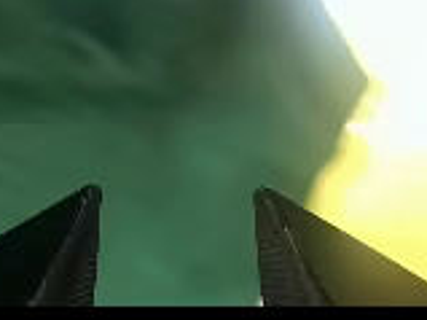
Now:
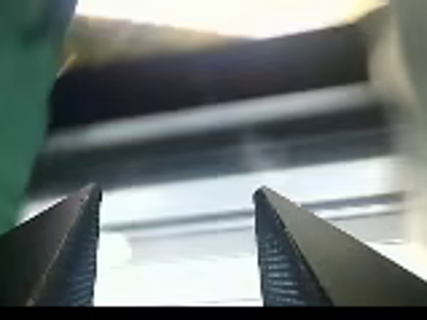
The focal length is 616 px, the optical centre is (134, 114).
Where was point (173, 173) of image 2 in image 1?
out of view
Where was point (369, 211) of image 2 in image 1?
out of view
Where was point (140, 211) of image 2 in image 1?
out of view
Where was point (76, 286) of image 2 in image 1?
on the gripper
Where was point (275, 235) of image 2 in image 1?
on the gripper
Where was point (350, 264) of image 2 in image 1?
on the gripper
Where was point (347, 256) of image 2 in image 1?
on the gripper
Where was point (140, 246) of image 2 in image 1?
out of view
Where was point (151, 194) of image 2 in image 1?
out of view
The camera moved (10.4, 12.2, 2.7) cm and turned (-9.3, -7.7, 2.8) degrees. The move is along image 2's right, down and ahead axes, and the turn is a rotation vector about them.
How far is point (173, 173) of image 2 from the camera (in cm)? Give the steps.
Match in image 1: out of view, so can't triangulate
Estimated depth ≈ 37.2 cm
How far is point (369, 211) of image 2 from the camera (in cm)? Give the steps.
Match in image 1: out of view, so can't triangulate
Estimated depth ≈ 37.2 cm
